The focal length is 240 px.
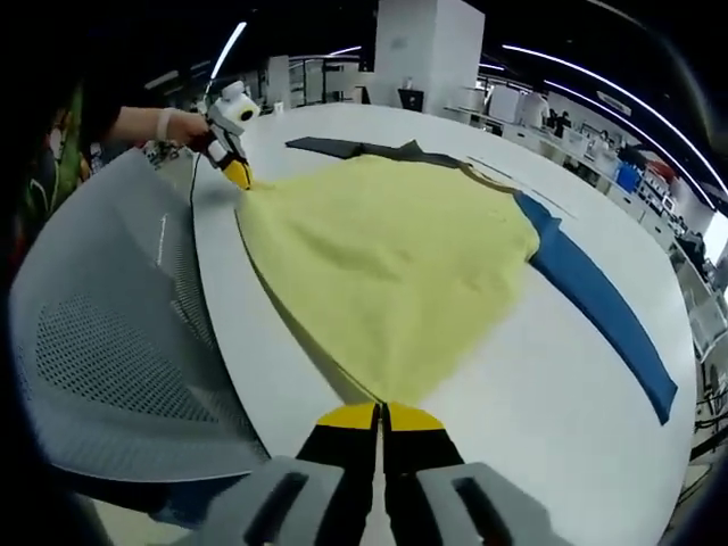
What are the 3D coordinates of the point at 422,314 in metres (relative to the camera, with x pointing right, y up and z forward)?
(0.036, -0.020, 0.185)

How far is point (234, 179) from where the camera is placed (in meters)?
0.288

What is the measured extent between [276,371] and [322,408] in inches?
1.69

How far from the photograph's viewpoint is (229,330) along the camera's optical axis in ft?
0.562

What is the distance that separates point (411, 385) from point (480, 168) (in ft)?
1.502

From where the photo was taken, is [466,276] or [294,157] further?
[294,157]

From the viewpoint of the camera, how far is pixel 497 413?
133 mm

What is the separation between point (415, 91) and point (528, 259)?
9.127ft

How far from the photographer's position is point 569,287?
207 millimetres

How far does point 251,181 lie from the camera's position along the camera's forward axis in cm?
31.7

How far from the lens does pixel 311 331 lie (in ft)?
0.572

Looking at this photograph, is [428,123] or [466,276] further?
[428,123]

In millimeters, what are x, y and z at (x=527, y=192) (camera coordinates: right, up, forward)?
(292, 186, 370)

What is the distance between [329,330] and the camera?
0.175m

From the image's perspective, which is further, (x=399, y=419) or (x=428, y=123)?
(x=428, y=123)

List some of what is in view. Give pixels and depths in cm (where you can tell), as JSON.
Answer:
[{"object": "blue strip", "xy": [598, 302]}, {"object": "dark grey strip", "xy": [358, 148], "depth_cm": 42.8}, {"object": "pale yellow fabric garment", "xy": [393, 255], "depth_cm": 22.9}, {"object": "grey mesh chair", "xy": [102, 341]}, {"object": "white round table", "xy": [546, 399], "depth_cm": 13.5}]

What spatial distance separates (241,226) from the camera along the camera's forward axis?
0.869 feet

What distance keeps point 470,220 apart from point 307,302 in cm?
21.4
